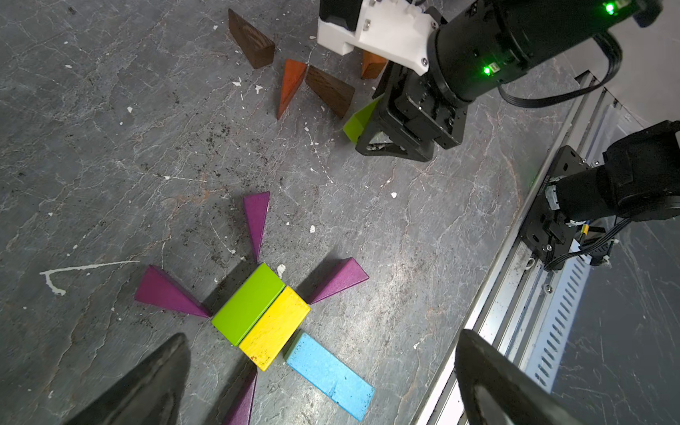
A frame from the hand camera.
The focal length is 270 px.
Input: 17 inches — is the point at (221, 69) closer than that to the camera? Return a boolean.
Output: True
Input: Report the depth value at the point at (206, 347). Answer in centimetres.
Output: Depth: 23.3 centimetres.
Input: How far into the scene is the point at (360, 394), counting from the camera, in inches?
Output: The camera is 10.1 inches from the point at (360, 394).
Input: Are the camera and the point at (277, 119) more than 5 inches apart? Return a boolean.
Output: True
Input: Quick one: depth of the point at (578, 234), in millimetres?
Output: Roughly 420 millimetres.
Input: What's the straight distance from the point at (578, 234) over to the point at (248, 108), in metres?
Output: I'd say 0.491 metres.
